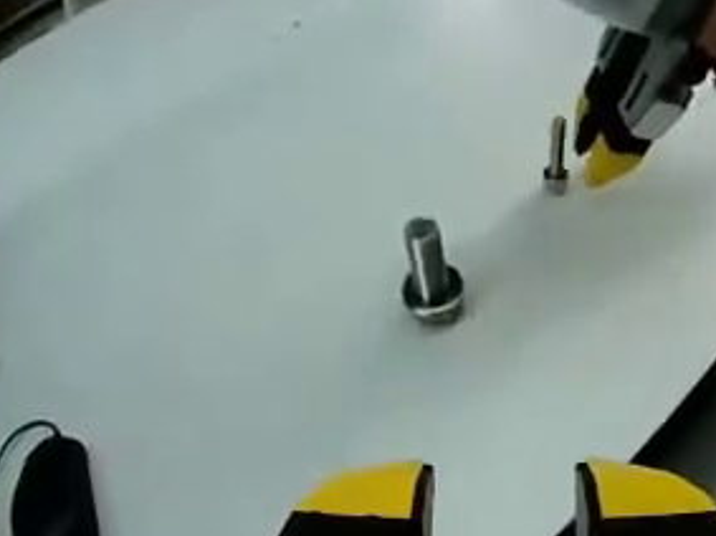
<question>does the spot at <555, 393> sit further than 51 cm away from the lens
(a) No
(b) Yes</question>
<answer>(a)</answer>
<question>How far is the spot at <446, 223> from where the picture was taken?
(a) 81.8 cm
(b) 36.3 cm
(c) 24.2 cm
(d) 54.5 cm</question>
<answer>(b)</answer>
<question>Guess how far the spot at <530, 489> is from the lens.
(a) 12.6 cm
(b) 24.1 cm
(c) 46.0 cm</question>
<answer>(b)</answer>
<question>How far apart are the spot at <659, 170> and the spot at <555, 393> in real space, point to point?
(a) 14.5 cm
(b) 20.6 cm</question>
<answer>(b)</answer>
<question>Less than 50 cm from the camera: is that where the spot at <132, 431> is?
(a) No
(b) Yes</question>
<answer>(b)</answer>
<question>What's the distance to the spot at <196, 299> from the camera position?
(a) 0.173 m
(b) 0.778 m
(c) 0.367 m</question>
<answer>(c)</answer>
